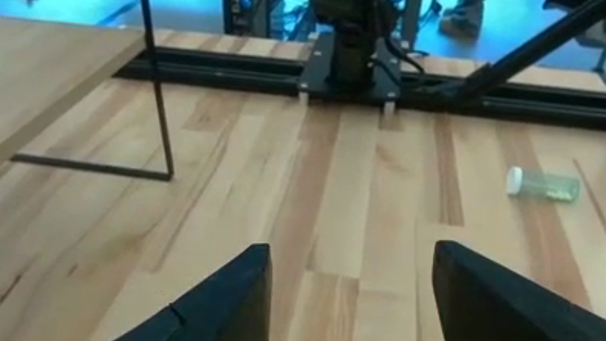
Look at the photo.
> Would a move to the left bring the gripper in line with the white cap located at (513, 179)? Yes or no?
no
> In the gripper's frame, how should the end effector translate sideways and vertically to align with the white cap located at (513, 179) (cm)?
19cm to the right and 11cm down
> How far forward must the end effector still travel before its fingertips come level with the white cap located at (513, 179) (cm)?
about 36cm
